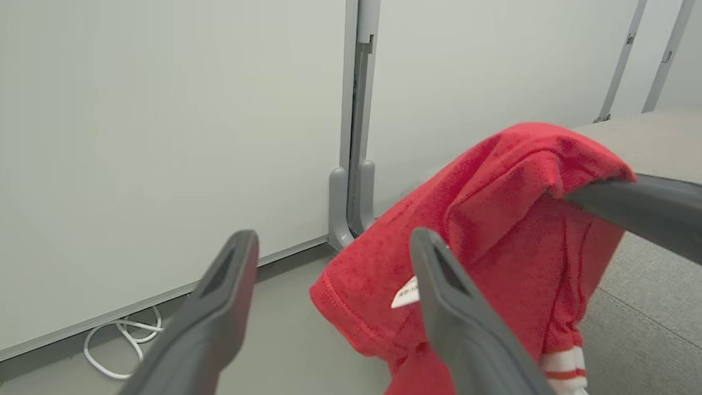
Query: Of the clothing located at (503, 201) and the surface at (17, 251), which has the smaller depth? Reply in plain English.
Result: The clothing located at (503, 201) is closer.
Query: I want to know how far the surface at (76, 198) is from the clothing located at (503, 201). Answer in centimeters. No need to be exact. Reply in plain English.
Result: They're about 63 cm apart.
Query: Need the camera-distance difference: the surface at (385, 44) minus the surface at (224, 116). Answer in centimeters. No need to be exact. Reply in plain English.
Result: The surface at (385, 44) sits 13 cm further back.
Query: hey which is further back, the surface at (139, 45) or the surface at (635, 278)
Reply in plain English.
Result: The surface at (139, 45) sits farther back.
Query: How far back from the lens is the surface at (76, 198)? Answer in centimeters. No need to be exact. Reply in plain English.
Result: Roughly 58 cm.
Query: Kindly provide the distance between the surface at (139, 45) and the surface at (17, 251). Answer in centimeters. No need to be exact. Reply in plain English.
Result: I get 35 cm.
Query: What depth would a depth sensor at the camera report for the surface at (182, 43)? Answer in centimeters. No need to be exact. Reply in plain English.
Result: I'd estimate 59 cm.
